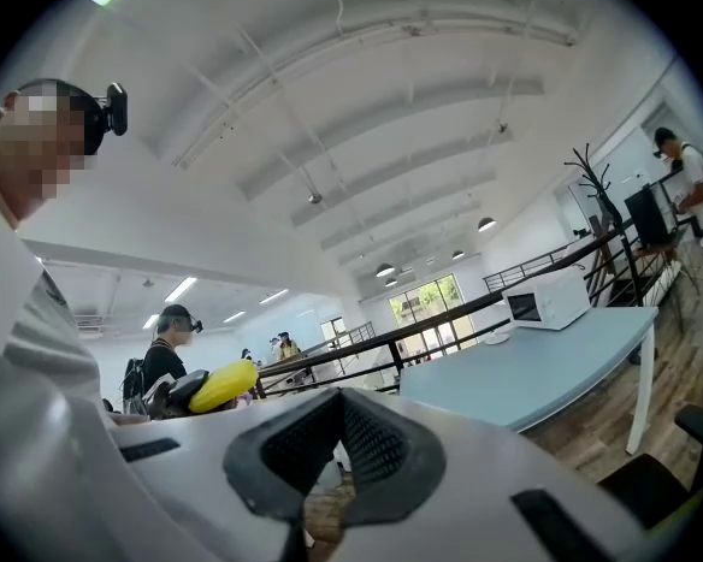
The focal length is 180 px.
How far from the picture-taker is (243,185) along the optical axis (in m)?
2.364

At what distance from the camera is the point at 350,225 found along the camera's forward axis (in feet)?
16.005

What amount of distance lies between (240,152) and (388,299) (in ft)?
21.067

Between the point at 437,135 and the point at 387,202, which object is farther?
the point at 387,202

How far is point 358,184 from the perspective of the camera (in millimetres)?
3510

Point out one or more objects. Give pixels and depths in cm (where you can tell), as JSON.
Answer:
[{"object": "cob", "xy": [223, 386]}, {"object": "plate", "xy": [497, 337], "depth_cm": 90.0}]

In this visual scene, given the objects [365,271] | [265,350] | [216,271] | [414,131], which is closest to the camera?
[216,271]

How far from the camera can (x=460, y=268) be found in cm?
683.4

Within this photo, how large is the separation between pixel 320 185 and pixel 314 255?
6.173 ft

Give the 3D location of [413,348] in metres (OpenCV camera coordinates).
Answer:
(2.880, 3.077, 7.824)

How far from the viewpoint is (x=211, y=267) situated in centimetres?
162.6

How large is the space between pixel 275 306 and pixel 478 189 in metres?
7.766

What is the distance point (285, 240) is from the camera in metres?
3.493

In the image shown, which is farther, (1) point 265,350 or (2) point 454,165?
(1) point 265,350

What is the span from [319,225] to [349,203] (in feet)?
3.024

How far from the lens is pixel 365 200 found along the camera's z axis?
4037 mm

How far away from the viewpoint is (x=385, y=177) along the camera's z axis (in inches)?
134.84

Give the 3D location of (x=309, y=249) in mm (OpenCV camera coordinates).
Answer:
(-1044, -797, 4507)
